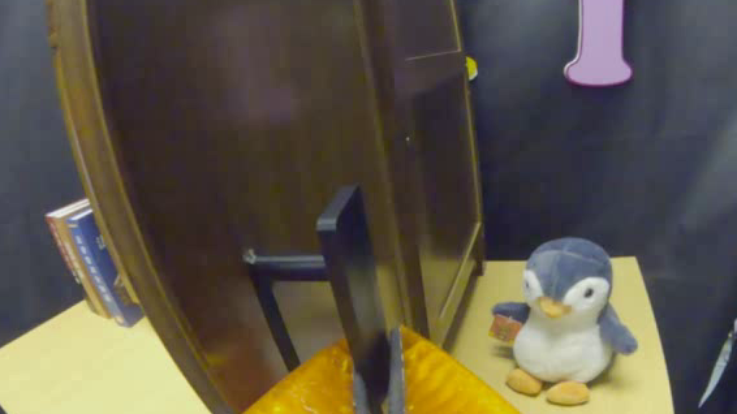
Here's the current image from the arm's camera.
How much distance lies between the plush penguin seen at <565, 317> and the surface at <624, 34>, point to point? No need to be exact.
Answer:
approximately 66 centimetres
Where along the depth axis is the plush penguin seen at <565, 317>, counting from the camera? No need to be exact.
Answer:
approximately 39 centimetres
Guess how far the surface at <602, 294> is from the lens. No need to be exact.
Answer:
approximately 37 centimetres
